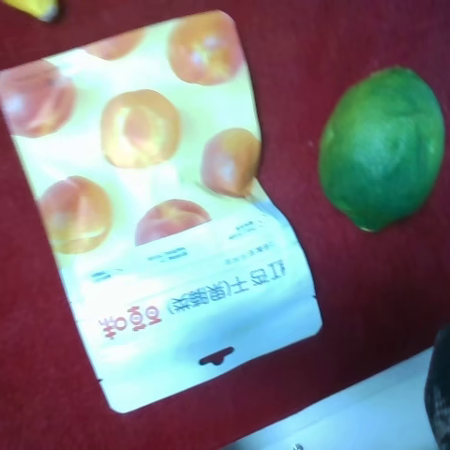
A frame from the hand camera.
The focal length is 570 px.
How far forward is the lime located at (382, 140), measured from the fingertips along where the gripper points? About 17.8 cm
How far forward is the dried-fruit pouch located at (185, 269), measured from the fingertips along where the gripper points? About 18.0 cm
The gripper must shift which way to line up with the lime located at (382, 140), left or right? Right
